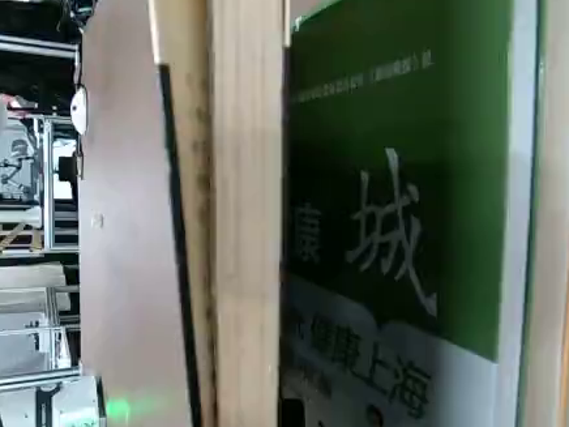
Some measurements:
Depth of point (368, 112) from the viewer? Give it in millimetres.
approx. 174 mm
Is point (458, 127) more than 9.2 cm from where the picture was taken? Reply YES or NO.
YES
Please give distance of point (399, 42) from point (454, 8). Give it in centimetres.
approx. 2.4 cm
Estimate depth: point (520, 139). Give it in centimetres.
approx. 12.1 cm
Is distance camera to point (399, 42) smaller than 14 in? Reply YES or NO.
YES
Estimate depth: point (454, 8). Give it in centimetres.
approx. 13.5 cm
